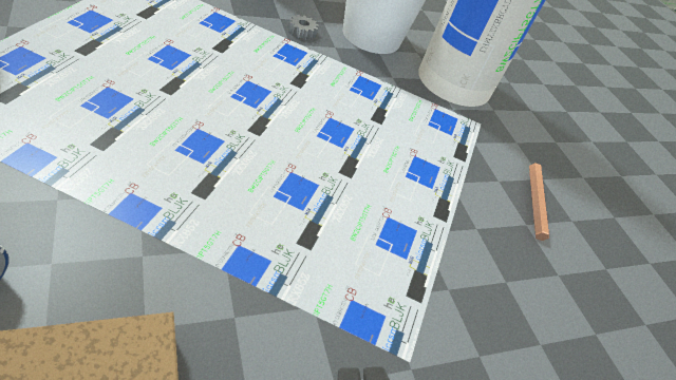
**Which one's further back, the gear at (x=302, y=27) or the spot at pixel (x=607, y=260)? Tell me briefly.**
The more distant is the gear at (x=302, y=27).

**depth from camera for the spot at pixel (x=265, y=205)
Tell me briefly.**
Roughly 276 millimetres.

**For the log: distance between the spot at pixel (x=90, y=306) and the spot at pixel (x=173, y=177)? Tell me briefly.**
The distance is about 83 millimetres.

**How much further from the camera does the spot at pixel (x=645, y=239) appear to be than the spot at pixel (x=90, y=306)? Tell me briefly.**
That's about 122 millimetres.

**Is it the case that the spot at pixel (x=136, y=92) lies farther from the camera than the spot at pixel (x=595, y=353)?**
Yes

